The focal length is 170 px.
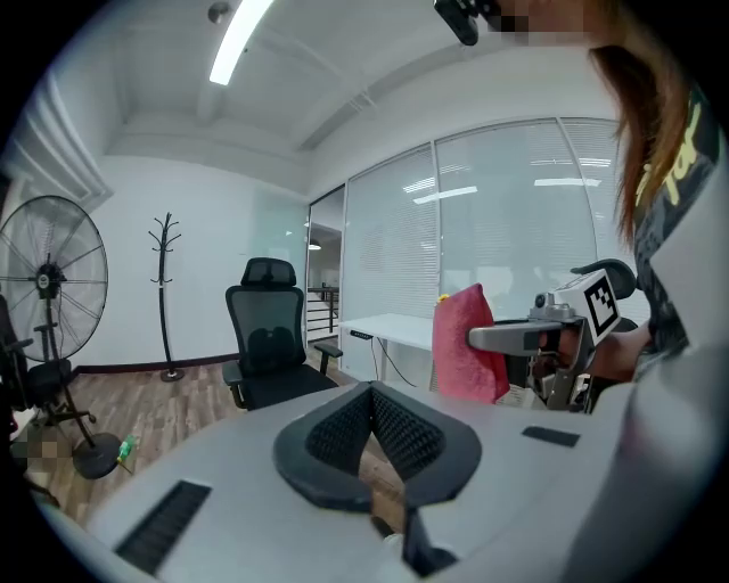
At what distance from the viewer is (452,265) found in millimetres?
1224

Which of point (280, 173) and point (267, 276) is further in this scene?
point (280, 173)

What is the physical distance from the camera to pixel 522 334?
0.14m

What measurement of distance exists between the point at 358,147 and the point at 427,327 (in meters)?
2.32

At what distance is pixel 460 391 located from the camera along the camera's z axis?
7.05 inches

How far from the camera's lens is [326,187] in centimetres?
222.6

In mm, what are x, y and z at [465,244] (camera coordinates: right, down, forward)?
(725, -372, 1156)

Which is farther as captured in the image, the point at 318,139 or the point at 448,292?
the point at 318,139

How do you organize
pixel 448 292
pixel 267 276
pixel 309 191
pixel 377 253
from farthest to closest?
pixel 309 191
pixel 377 253
pixel 448 292
pixel 267 276

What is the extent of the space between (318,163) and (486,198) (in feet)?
8.65

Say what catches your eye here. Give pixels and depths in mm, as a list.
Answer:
- chair [270,342]: 1045 mm

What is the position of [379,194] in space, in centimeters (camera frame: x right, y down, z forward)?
(12.6, -105.1, 165.4)

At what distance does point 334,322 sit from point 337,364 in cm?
142.6

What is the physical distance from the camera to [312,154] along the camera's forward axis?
99.58 inches

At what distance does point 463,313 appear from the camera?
183 mm

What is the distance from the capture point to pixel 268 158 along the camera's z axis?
6.676ft

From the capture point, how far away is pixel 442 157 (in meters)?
1.20

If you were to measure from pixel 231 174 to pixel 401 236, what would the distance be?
7.891ft
